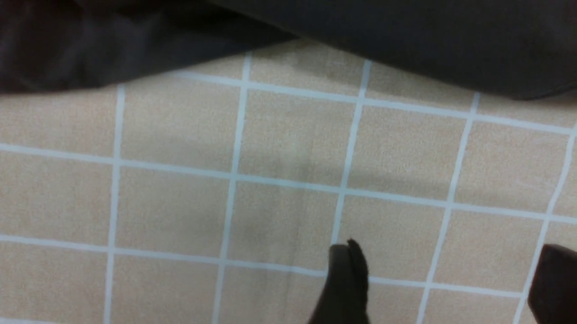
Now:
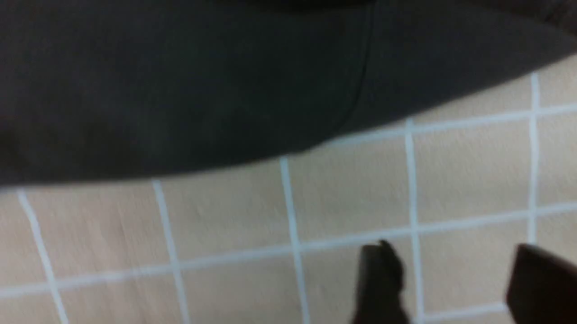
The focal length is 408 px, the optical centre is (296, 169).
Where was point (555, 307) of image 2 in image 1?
on the gripper
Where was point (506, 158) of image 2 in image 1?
out of view
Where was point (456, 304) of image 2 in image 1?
hidden
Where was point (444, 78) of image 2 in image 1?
out of view
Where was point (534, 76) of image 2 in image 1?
out of view
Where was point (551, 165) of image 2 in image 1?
out of view
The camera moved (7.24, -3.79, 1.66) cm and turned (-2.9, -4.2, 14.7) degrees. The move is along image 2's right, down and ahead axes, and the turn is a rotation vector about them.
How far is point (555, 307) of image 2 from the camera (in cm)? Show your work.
Same point in image 1: it moves with the camera, so can't triangulate
Depth ≈ 8.9 cm
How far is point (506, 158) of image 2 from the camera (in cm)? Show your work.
Same point in image 1: out of view, so can't triangulate
Depth ≈ 14.5 cm
